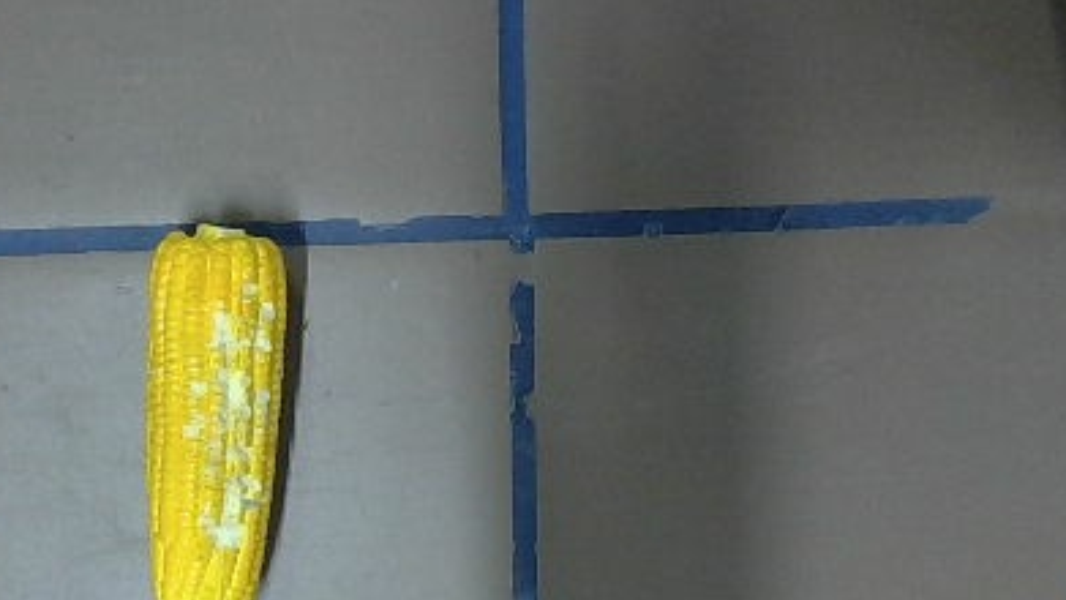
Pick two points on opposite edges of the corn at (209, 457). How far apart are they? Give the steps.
Actual span ≈ 4.6 cm
Endpoints: (148, 456), (273, 460)
Apparent span = √((273 - 148)² + (460 - 456)²) = 125 px
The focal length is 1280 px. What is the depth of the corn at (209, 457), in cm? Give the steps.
Depth = focal length · actual span / apparent span = 1280 · 4.6 / 125 = 47.1 cm
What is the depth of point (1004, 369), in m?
0.506
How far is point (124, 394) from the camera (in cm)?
50.6
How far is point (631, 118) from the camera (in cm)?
48.5
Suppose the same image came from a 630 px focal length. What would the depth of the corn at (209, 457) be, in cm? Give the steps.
Depth = focal length · actual span / apparent span = 630 · 4.6 / 125 = 23.2 cm
